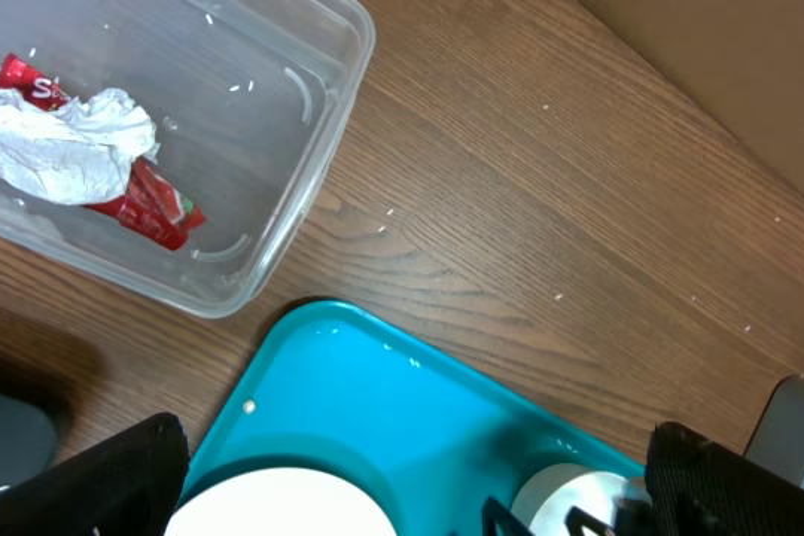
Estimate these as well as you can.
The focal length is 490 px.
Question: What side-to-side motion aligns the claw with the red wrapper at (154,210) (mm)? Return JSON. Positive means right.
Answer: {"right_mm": -163}

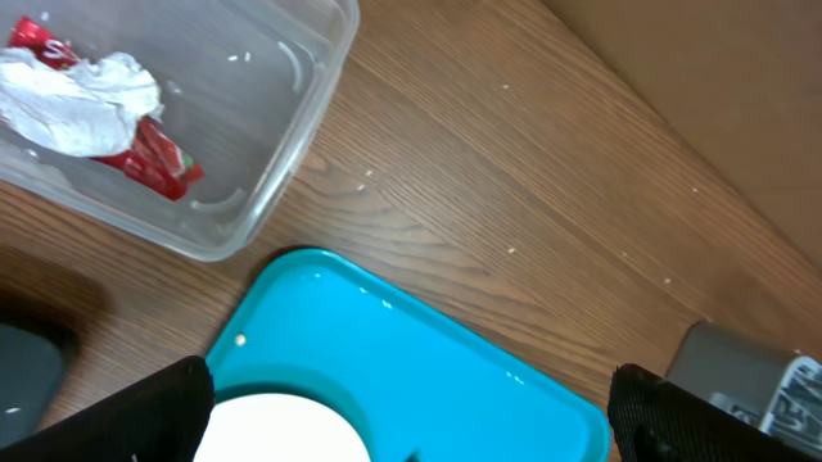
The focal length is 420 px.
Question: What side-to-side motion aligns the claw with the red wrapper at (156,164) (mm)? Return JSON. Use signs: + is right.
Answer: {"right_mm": -177}

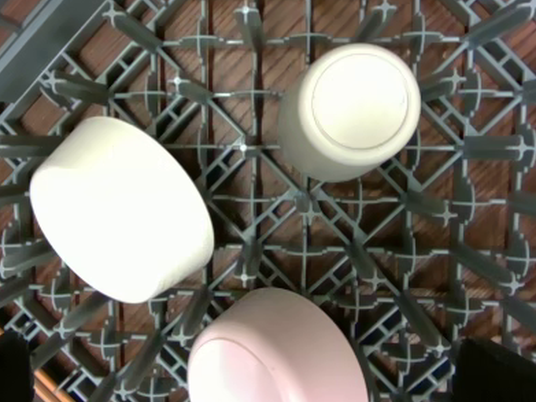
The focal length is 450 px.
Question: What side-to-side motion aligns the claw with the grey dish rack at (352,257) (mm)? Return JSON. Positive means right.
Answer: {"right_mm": 78}

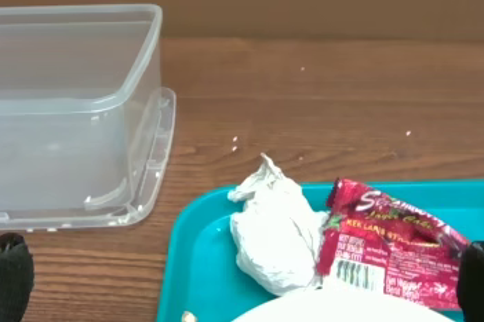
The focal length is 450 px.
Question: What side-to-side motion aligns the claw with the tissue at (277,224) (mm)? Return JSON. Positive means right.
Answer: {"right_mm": 19}

